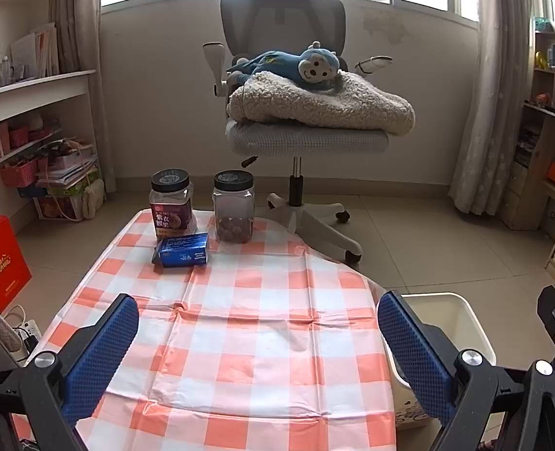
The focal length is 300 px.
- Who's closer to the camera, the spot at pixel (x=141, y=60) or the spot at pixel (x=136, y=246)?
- The spot at pixel (x=136, y=246)
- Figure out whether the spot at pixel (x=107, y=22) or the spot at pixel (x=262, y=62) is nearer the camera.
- The spot at pixel (x=262, y=62)
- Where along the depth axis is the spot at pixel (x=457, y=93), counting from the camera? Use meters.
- 1.35 m
